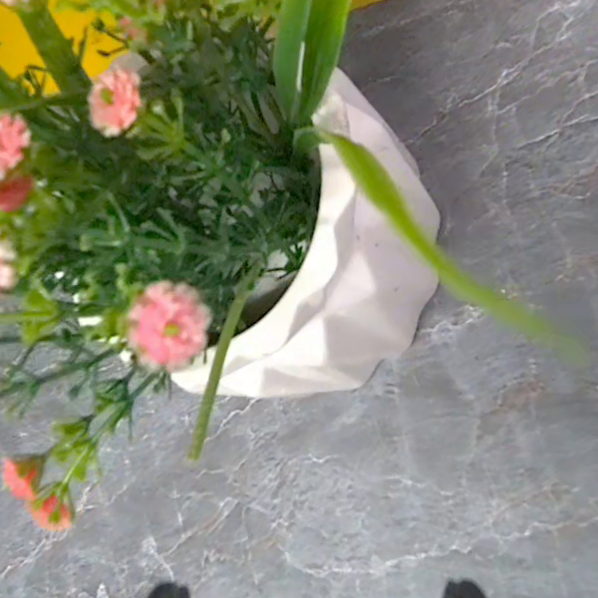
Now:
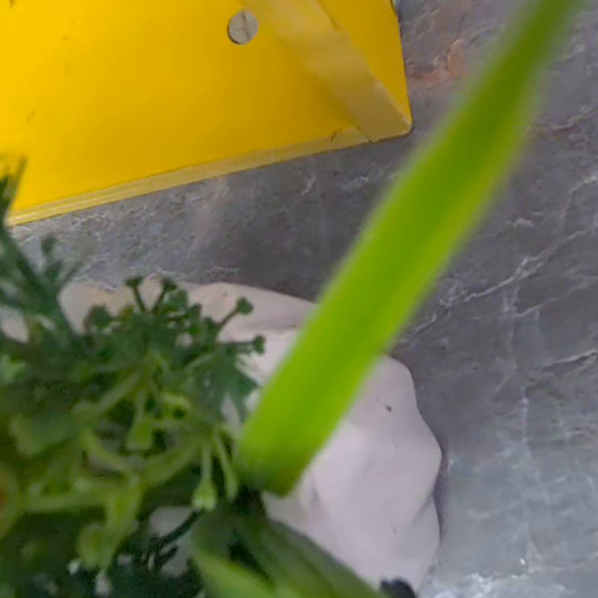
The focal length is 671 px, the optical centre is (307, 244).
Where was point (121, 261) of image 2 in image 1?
hidden
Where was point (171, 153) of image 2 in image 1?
hidden
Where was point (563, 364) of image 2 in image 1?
[534, 142]
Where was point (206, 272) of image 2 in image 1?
hidden
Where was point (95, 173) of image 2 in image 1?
hidden
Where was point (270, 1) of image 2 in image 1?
out of view
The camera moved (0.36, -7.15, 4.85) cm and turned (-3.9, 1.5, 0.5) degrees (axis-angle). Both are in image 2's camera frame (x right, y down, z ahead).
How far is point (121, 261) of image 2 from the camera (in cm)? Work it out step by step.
Same point in image 1: hidden, so can't triangulate
Depth by eye ≈ 21.1 cm
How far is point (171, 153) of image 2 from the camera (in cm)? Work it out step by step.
Same point in image 1: hidden, so can't triangulate
Depth by eye ≈ 19.6 cm
